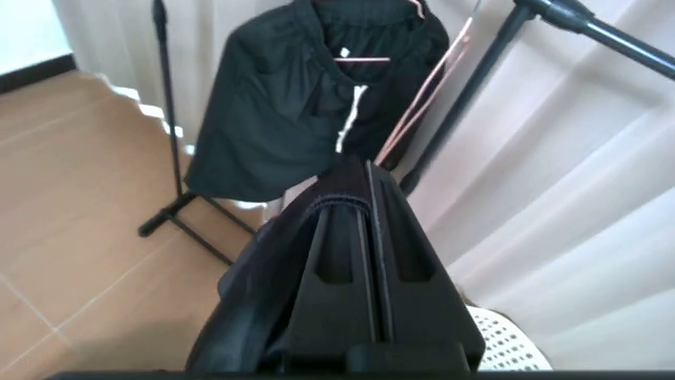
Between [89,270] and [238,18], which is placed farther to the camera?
[89,270]

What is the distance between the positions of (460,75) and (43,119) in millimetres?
1787

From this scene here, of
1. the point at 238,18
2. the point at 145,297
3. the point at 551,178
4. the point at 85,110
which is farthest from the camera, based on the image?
the point at 85,110

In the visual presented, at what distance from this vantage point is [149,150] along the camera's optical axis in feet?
5.249

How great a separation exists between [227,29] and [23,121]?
1181 mm

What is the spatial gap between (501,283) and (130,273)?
1275 mm

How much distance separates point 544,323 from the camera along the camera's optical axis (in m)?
1.056

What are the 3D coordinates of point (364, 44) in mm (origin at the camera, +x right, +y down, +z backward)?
(53, -264, -630)

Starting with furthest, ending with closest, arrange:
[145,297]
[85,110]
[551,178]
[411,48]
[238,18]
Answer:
[85,110] → [145,297] → [238,18] → [551,178] → [411,48]

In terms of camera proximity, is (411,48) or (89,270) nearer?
(411,48)

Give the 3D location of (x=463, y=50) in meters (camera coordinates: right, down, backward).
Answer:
(0.268, -0.291, -0.720)

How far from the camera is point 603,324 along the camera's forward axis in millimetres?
916

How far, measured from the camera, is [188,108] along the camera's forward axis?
4.774 ft

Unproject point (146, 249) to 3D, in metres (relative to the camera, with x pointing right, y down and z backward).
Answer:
(-0.731, 0.233, -1.323)

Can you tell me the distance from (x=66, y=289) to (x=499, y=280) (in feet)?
4.686

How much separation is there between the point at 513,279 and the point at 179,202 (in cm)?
127.4

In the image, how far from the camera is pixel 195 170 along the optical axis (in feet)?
2.468

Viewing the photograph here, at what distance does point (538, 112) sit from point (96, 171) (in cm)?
163.4

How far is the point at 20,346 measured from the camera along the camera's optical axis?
1.044 meters

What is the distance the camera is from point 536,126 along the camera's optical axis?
2.481 ft

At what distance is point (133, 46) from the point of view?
1.445 metres

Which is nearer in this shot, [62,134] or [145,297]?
[145,297]

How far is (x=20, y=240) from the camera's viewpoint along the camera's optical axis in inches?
48.13
